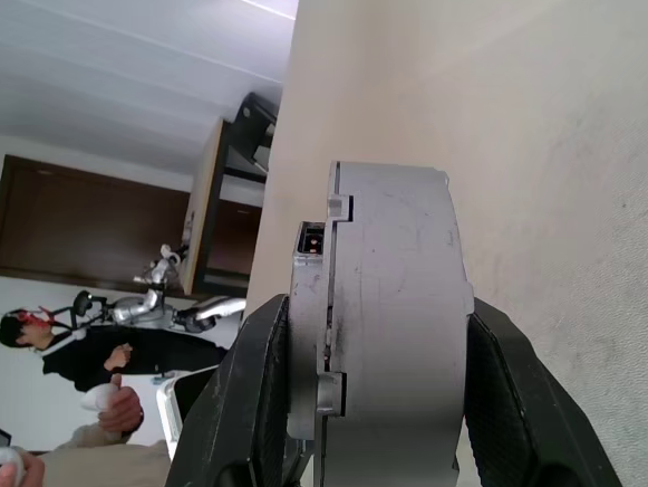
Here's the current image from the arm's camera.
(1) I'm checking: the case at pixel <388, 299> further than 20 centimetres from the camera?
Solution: no
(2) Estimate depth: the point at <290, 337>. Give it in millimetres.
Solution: 83 millimetres
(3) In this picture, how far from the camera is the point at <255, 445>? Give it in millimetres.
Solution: 62 millimetres
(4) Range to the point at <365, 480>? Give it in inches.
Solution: 3.2 inches
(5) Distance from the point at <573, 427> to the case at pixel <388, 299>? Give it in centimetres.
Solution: 3.4 centimetres
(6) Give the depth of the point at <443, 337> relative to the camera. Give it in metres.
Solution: 0.077 metres
